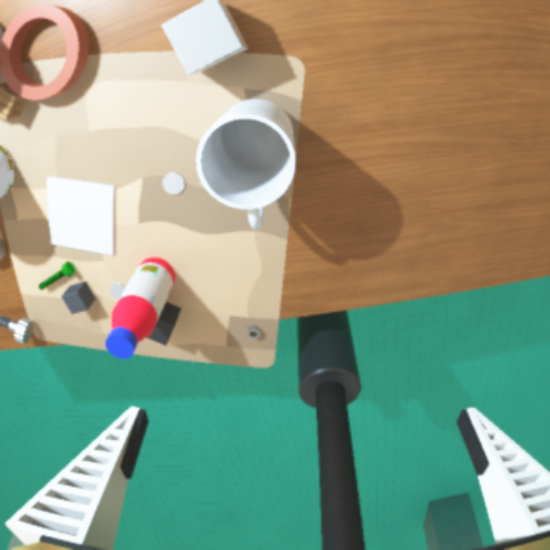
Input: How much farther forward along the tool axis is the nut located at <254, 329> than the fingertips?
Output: 33.4 centimeters
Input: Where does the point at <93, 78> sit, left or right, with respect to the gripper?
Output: Left
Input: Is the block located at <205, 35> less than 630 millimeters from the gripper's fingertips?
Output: Yes
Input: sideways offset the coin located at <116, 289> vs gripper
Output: 22.1 centimeters left
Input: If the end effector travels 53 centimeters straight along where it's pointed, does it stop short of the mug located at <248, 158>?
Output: No
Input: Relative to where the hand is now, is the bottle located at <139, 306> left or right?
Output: Left
